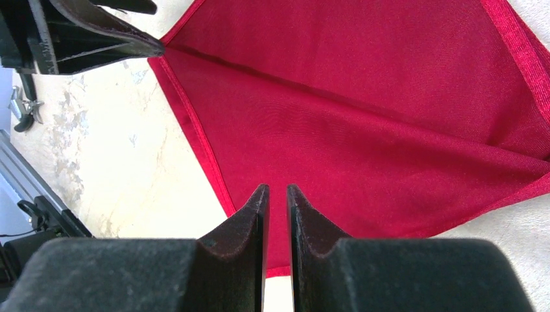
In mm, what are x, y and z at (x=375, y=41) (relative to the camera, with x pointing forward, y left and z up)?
(179, -61, 76)

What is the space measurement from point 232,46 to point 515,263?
245 mm

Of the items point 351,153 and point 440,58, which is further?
point 351,153

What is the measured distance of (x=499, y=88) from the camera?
150 mm

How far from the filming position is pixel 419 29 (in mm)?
166

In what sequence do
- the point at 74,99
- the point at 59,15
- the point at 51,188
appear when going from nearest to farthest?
1. the point at 59,15
2. the point at 74,99
3. the point at 51,188

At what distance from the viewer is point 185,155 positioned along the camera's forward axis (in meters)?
0.28

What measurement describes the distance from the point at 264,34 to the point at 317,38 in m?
0.04

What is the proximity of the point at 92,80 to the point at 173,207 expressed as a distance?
199 millimetres

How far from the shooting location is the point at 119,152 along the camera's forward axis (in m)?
0.34

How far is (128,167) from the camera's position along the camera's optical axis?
0.34 metres

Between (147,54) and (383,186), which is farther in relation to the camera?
(147,54)

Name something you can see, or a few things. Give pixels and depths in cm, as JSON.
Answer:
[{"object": "cloth", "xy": [363, 110], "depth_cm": 18.8}]

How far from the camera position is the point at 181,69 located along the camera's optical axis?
0.26 metres

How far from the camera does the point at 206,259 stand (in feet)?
0.13

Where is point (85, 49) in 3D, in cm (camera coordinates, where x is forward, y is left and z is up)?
(19.4, 13.5, 7.8)

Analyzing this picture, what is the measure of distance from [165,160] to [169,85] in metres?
0.08

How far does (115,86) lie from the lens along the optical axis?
0.33m
